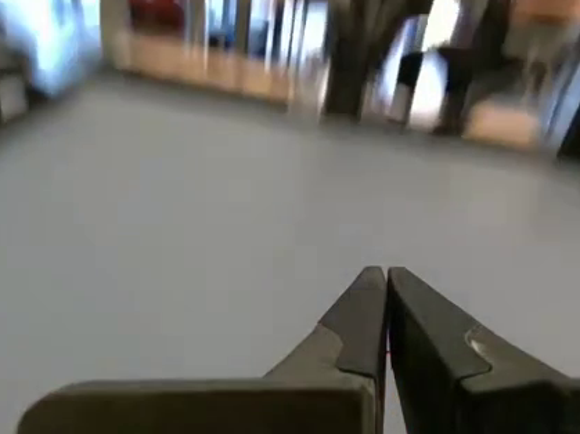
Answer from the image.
i need the depth for the surface at (14, 112)
554 millimetres
What's the range from the camera to the surface at (374, 277)?
98 millimetres
What's the camera depth reading for the surface at (108, 127)?
560 millimetres
What is the distance between the camera and the surface at (216, 177)?
503 millimetres
